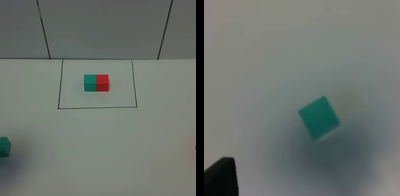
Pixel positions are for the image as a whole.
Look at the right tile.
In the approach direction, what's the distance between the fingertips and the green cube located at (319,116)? 21.2cm
